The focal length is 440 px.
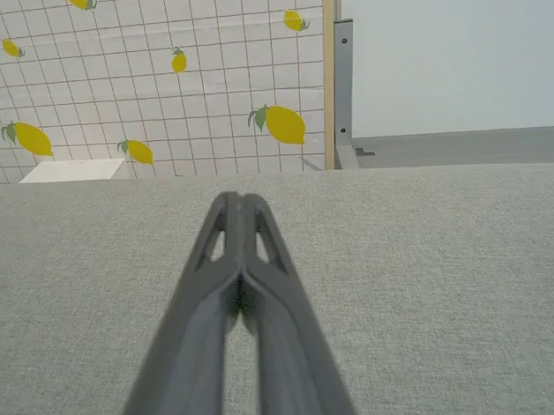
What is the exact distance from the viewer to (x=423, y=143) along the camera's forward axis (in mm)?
1126

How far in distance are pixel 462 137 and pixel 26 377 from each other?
3.593 ft

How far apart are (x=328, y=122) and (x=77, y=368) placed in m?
0.756

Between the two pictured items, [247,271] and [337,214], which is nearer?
[247,271]

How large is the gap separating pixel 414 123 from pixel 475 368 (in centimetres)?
94.2

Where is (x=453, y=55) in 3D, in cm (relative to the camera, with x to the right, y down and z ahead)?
(39.8, -34.4, 100.2)

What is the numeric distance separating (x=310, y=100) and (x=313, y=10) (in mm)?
177

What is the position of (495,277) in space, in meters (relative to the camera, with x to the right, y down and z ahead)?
(0.132, 0.041, 0.287)

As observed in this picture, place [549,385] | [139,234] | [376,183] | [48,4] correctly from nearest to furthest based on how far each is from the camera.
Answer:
[549,385]
[139,234]
[376,183]
[48,4]

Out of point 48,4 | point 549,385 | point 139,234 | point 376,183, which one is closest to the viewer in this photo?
point 549,385

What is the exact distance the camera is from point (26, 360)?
0.241 meters

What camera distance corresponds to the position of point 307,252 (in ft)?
1.032

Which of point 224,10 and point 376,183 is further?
point 224,10

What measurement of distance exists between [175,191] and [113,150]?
64.6cm

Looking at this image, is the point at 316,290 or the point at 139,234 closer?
the point at 316,290

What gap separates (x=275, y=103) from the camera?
890 mm

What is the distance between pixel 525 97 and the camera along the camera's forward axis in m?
1.052

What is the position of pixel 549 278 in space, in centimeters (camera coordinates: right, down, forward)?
(16.1, 4.2, 28.3)

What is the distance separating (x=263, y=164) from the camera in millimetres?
960

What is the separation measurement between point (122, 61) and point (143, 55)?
49 mm

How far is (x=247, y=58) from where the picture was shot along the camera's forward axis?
0.841 meters

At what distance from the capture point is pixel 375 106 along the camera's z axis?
1074 mm

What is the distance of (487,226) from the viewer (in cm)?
33.1
